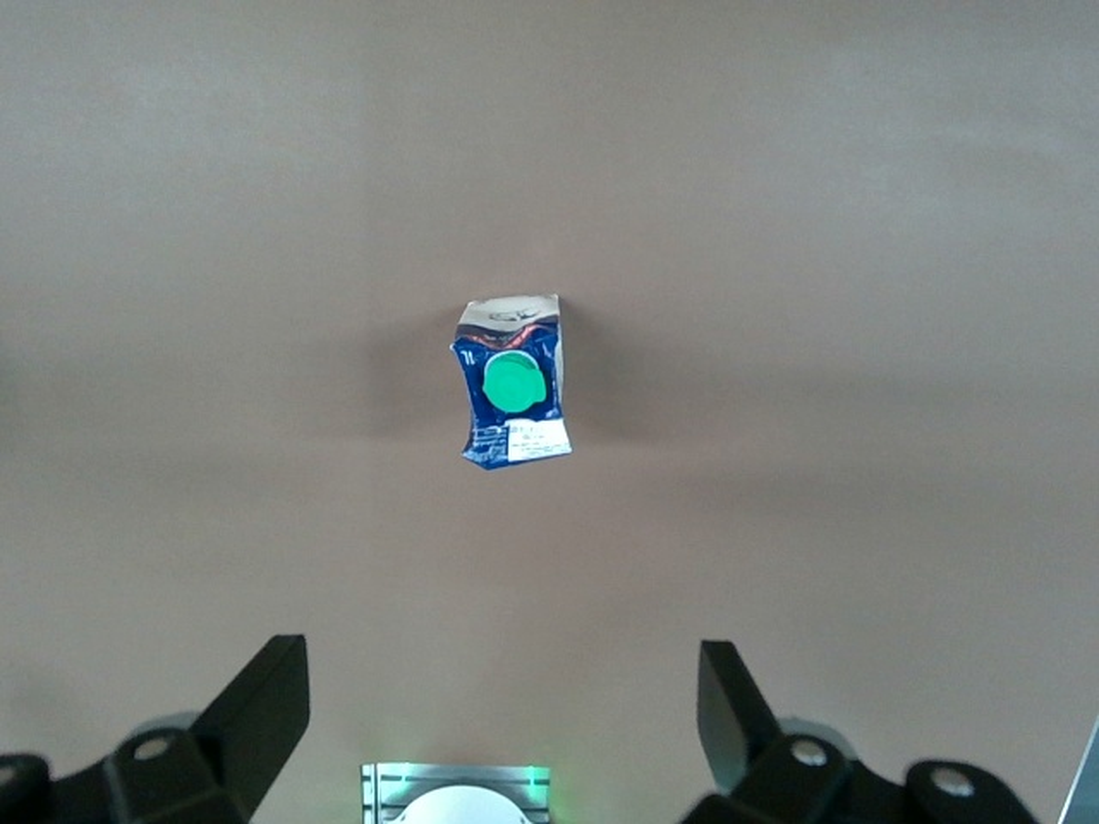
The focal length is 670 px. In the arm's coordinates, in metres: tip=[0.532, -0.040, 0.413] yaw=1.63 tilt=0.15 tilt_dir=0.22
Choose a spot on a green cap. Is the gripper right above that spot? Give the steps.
Green cap: pixel (512, 376)
Going straight down, the gripper lands at: (521, 419)
Offset right in the picture ≈ -0.005 m
Offset up in the picture ≈ 0.025 m
Picture right, in the arm's axes = (cos(yaw), sin(yaw)) = (cos(1.63), sin(1.63)) = (-0.059, 0.998)
Picture up, in the arm's axes = (-sin(yaw), cos(yaw)) = (-0.998, -0.059)
Move = offset right × picture right + offset up × picture up = -0.005 × (-0.059, 0.998) + 0.025 × (-0.998, -0.059) = (-0.025, -0.006) m
Target = tip + move = (0.532, -0.040) + (-0.025, -0.006) = (0.507, -0.046) m
Length of the move = √((-0.025)² + (-0.006)²) = 0.026 m
Lined up (within 0.02 m)? 0.026 ≥ 0.02, so no
